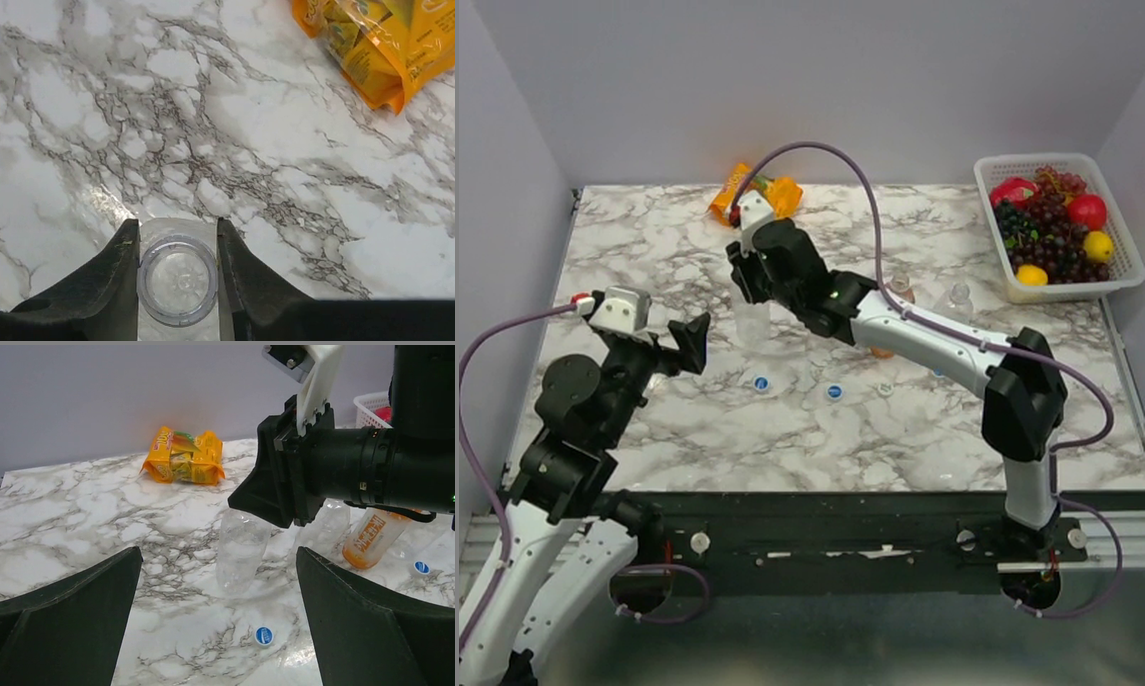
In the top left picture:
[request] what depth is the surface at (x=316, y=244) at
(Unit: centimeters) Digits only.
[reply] 36.5
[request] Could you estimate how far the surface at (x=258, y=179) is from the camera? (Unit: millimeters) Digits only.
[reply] 380
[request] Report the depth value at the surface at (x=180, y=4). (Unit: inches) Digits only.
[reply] 17.2
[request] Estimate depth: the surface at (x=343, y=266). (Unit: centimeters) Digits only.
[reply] 36.0
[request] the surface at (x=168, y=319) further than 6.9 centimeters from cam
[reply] yes
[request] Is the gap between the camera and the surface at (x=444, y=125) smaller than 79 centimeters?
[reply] yes
